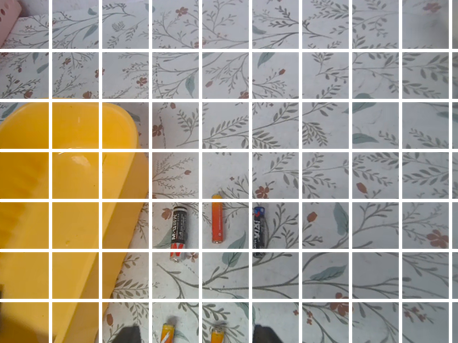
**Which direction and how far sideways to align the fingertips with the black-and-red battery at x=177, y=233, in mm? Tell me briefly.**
From here, 18 millimetres to the left.

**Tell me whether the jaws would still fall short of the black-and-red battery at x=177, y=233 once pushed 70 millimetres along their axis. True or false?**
True.

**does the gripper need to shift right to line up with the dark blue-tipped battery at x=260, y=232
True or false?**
True.

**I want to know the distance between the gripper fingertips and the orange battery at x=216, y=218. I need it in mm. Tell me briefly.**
The fingertips are 138 millimetres from the orange battery at x=216, y=218.

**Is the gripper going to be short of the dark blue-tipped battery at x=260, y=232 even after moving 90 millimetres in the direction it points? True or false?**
True.

